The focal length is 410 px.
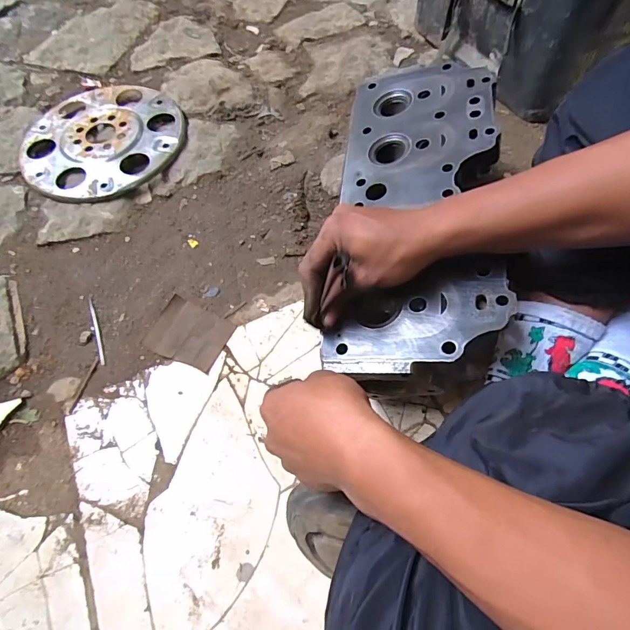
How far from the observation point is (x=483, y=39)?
2.357 ft

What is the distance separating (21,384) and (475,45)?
2.916 feet

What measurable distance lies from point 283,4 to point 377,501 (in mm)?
1030

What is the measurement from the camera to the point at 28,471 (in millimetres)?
450

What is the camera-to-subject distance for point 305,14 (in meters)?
0.842

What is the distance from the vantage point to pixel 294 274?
564 mm

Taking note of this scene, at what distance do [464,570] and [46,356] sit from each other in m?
0.517

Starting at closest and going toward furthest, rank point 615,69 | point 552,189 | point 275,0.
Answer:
1. point 552,189
2. point 615,69
3. point 275,0

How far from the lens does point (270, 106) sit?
72.6cm

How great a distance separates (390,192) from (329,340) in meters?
0.185

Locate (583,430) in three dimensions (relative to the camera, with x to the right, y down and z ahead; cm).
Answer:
(20.8, 8.9, 31.6)

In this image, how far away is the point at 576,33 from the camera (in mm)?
567

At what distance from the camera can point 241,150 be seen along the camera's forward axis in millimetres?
672

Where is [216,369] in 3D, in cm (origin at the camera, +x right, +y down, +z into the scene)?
(-12.1, 6.6, 50.1)

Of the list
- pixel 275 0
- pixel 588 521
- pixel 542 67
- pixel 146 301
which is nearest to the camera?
pixel 588 521

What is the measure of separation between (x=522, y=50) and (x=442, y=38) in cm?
19.3

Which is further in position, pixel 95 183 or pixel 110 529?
pixel 95 183

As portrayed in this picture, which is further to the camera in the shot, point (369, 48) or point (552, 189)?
point (369, 48)

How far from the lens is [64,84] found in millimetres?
760

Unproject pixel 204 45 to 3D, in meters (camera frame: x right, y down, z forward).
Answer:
(-0.222, -0.539, 0.819)

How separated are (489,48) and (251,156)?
461mm

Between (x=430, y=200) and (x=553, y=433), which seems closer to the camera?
(x=553, y=433)

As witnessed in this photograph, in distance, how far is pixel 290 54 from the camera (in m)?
0.806
